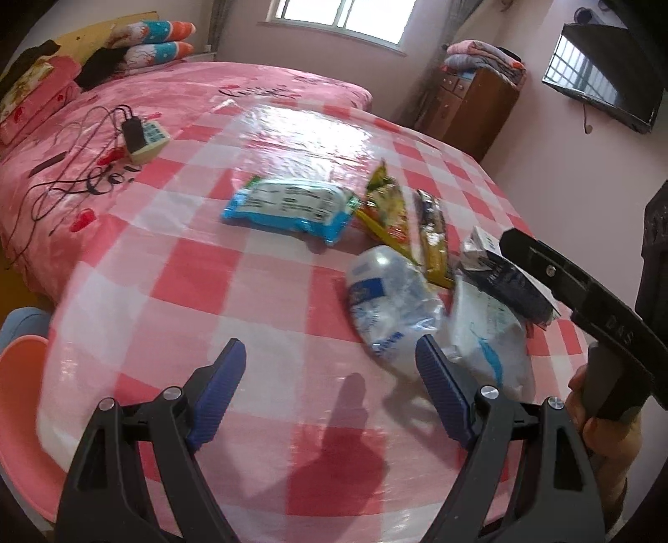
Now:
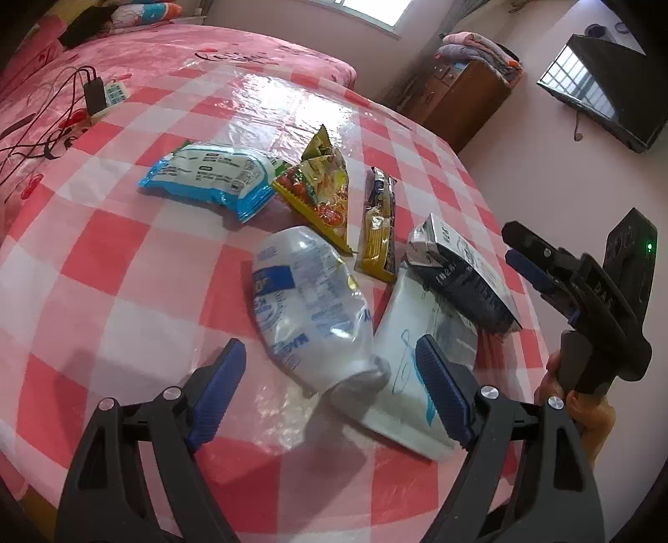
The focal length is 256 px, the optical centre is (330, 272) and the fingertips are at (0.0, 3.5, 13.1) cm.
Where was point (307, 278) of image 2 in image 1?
[394, 287]
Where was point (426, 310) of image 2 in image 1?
[483, 306]
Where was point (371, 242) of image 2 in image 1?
[431, 255]
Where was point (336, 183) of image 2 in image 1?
[396, 208]
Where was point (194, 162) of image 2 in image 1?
[276, 195]
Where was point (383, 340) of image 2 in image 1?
[454, 332]
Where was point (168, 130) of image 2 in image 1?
[231, 166]
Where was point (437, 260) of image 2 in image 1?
[487, 264]
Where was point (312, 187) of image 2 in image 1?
[384, 212]
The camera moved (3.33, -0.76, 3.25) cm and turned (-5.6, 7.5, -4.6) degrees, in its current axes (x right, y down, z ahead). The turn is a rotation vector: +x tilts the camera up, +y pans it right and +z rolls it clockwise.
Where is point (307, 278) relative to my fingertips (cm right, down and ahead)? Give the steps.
Match in image 1: (394, 287)
Lens distortion: small
Without the rotation = (394, 287) rotated by (5.6, -7.5, 4.6) degrees = (359, 266)
Parallax in x = 359 - 307 = 52 px
Pixels from centre = 359 - 330 = 29 px
Depth = (focal length * move right - pixels from centre * move ahead) / parallax = (256 * 3.33 - 29 * 3.25) / 52 = (852.48 - 94.25) / 52 = 758.23 / 52 = 14.6 cm
Right of the camera = (x - centre x) * depth / focal length = (307 - 330) * 14.6 / 256 = -1.3 cm
Down from the camera = (y - centre y) * depth / focal length = (278 - 272) * 14.6 / 256 = 0.3 cm
From the fingertips = (right, down, depth) - fingertips = (-1.3, 0.3, 14.6) - (0.0, 3.5, 13.1) = (-1.3, -3.2, 1.5) cm
Is that point where the fingertips would close? no
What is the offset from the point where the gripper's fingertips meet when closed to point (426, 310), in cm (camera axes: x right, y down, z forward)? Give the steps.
Match in image 1: (483, 306)
Lens distortion: too large to triangulate
Estimated depth: about 17.1 cm
Right of the camera: about 6.8 cm
Down from the camera: about 2.6 cm
From the fingertips = (right, down, depth) - fingertips = (6.8, 2.6, 17.1) - (0.0, 3.5, 13.1) = (6.8, -0.9, 4.0) cm
Is that point where the fingertips would close? no
